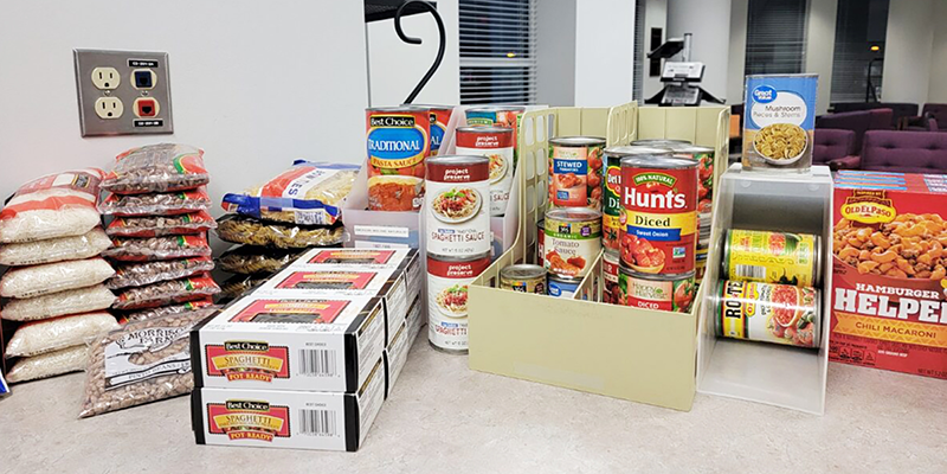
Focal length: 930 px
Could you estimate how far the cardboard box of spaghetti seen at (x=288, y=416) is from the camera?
roughly 74.5 centimetres

